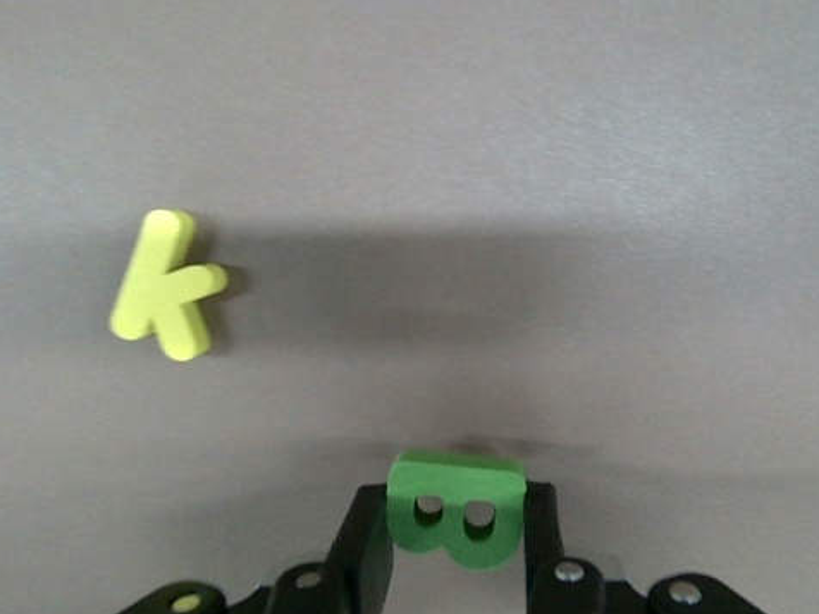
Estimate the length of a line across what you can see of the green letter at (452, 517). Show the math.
True size ≈ 2.2 cm
Edges: (447, 555), (462, 458)
Size in pixels = sqrt((462 - 447)^2 + (555 - 458)^2) = 98 px
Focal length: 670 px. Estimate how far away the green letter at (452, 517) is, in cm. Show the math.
Depth = focal length * true size / size in pixels = 670 * 2.2 / 98 = 15.0 cm
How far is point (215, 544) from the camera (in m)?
0.173
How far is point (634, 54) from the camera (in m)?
0.161
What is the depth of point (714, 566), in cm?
17.2
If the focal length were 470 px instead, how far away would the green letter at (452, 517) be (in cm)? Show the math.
Depth = focal length * true size / size in pixels = 470 * 2.2 / 98 = 10.6 cm
